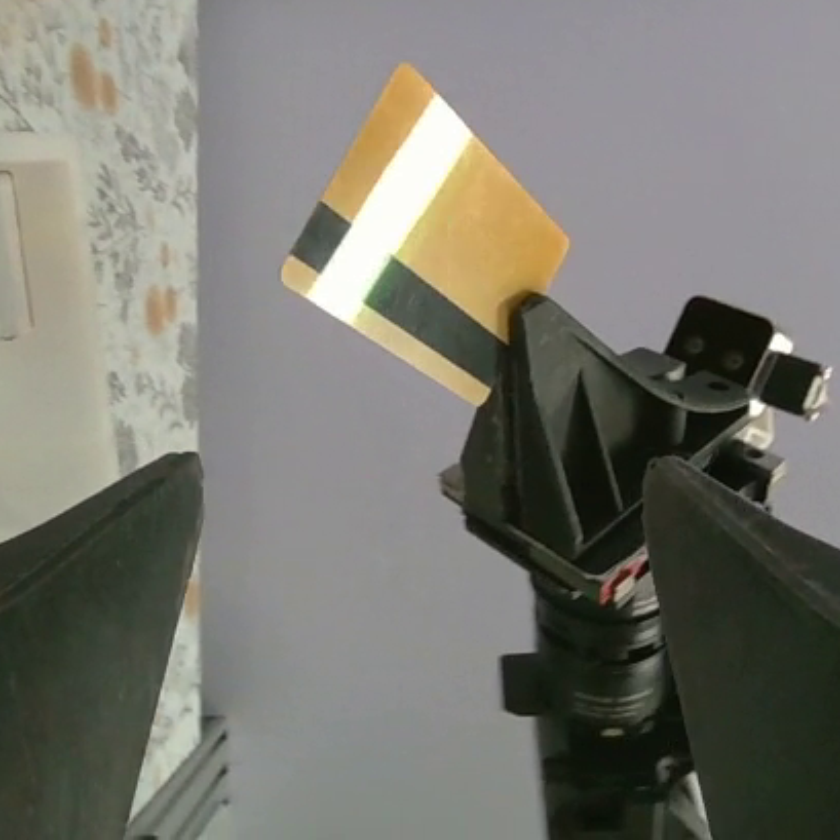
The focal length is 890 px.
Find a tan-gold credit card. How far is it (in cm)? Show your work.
Location: (428, 245)
Opposite edges: (374, 340), (492, 152)
Size in pixels = sqrt((492 - 374)^2 + (340 - 152)^2) = 222 px
Real size: about 5.4 cm
Depth = focal length * real size / size in pixels = 890 * 5.4 / 222 = 21.6 cm
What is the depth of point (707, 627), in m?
0.112
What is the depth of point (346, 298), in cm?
20.0
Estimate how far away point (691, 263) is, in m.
0.824
